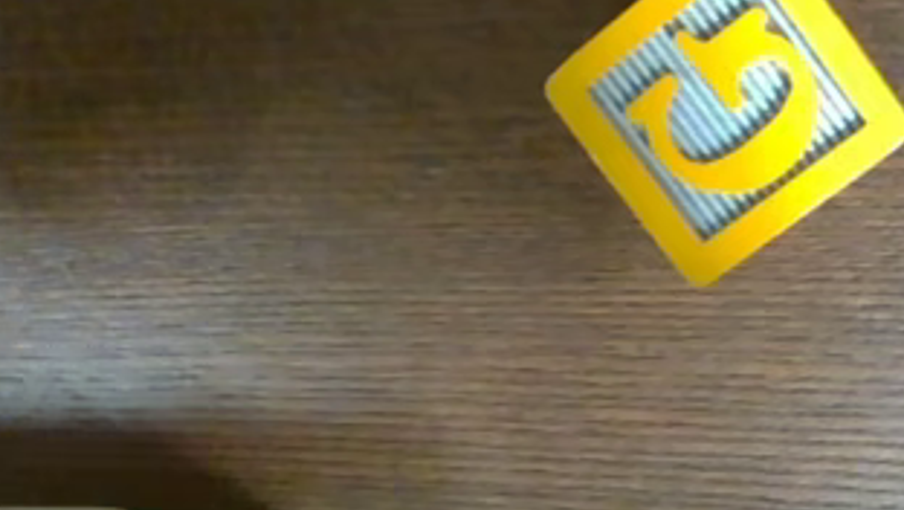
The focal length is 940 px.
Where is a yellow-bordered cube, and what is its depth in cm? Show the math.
Location: (725, 102)
Endpoints: (615, 185), (838, 18)
Size in pixels = √((838 - 615)² + (185 - 18)²) = 279 px
Actual size ≈ 3.0 cm
Distance from the camera = focal length × actual size / size in pixels = 940 × 3.0 / 279 = 10.1 cm
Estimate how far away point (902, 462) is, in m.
0.146
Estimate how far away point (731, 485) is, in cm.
15.2
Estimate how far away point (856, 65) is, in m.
0.102
